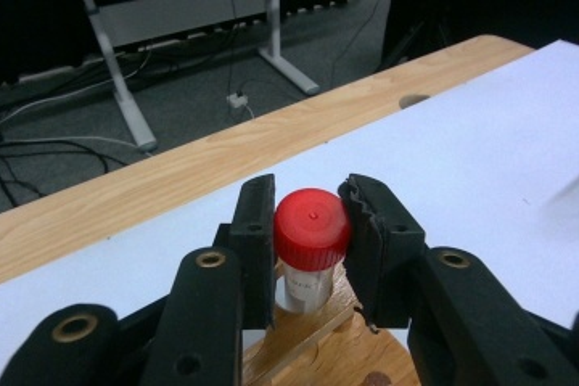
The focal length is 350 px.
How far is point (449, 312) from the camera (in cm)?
5.7
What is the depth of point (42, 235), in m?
0.281
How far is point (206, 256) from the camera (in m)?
0.071
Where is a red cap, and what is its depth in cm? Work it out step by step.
Location: (312, 229)
Opposite edges: (312, 188), (312, 271)
Size in pixels = 271 − 188 = 83 px
Physical size ≈ 2.3 cm
Distance = focal length × physical size ÷ size in pixels = 350 × 2.3 ÷ 83 = 9.7 cm
